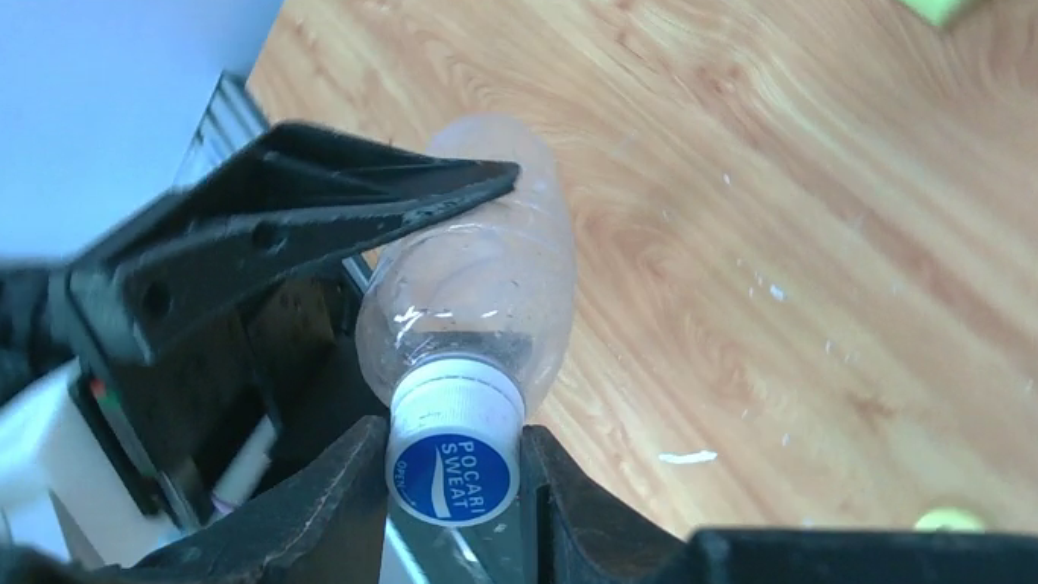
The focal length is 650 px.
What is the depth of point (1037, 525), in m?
0.285
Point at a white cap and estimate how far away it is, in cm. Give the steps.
Position in the image: (456, 399)
Edge pixels: (448, 525), (462, 360)
Size in pixels = √((462 - 448)² + (525 - 360)²) = 166 px
True size ≈ 3.5 cm
Distance = focal length · true size / size in pixels = 650 · 3.5 / 166 = 13.7 cm
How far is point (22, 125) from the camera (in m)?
0.611
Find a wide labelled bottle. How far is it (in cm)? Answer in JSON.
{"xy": [465, 317], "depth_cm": 16.2}
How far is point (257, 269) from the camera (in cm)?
16.4
